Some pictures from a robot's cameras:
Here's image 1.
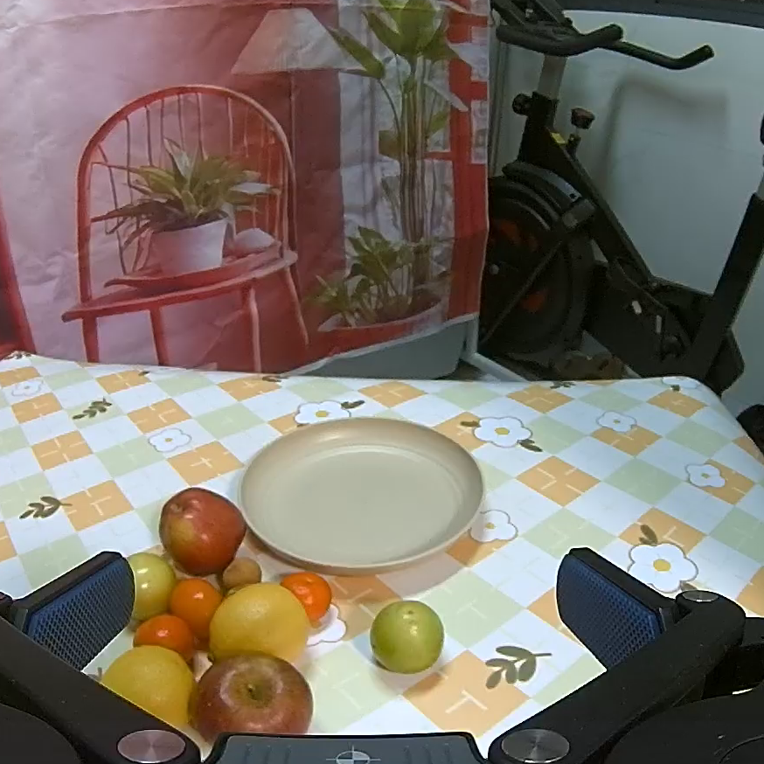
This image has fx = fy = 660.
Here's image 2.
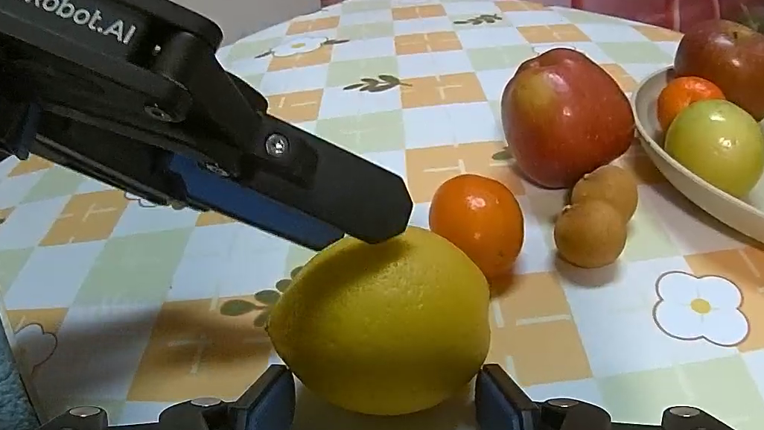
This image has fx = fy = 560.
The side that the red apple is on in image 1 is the left.
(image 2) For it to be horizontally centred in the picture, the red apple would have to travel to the left.
